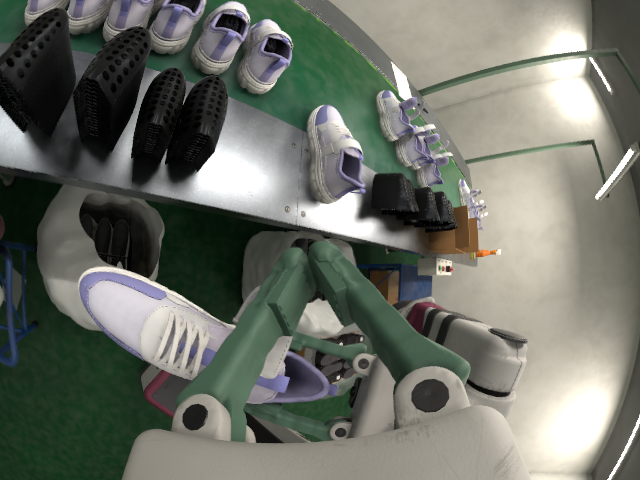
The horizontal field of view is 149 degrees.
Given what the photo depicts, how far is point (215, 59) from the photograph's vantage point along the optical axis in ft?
0.942

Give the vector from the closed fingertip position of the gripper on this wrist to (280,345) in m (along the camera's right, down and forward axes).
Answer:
(-0.017, 0.042, -0.013)

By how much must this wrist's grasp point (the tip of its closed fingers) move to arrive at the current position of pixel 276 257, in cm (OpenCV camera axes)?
(-15.8, 5.1, 76.1)

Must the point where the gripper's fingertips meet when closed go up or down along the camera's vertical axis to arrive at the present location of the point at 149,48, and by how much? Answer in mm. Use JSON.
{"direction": "up", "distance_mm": 220}

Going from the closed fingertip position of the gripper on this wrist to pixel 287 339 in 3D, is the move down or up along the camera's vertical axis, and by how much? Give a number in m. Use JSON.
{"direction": "down", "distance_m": 0.040}

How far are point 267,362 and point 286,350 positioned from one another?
1.3 cm

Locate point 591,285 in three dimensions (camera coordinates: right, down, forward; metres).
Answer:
(2.669, 0.447, 1.277)

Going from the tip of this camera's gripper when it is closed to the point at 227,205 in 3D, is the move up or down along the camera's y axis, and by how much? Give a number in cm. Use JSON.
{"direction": "up", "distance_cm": 6.5}

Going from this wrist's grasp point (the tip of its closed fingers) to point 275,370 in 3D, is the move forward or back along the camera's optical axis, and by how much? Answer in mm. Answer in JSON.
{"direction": "back", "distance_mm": 19}

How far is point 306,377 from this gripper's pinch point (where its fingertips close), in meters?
0.130

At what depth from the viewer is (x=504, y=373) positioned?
14.0cm

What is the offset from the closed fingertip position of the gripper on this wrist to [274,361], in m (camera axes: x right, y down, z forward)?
(-0.020, 0.050, -0.018)

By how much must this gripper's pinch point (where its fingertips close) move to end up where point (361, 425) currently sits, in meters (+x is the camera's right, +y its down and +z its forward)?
(0.037, 0.130, 0.014)

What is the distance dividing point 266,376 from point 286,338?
0.95 inches

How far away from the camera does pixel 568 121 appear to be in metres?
1.470

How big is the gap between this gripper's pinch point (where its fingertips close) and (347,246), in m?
1.013

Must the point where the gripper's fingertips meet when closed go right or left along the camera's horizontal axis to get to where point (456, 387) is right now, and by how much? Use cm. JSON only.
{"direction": "right", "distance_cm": 3.7}

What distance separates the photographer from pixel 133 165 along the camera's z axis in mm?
241

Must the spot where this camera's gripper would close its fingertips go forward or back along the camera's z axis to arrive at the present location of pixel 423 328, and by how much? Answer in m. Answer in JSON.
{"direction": "forward", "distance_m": 0.135}
